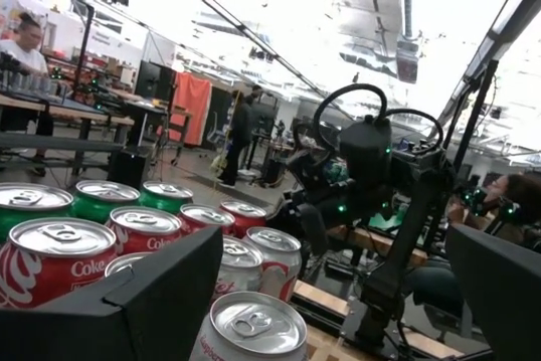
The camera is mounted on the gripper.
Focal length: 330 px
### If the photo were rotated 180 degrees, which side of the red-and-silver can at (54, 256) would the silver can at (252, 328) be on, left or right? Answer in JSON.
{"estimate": "left"}

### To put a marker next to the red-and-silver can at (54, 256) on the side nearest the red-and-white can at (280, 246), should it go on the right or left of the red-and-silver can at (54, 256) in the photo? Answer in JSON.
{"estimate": "right"}

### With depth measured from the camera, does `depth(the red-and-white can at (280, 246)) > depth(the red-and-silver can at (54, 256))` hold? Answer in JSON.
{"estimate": "yes"}

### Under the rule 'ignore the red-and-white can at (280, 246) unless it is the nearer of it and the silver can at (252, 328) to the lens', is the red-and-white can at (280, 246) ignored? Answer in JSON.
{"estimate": "yes"}

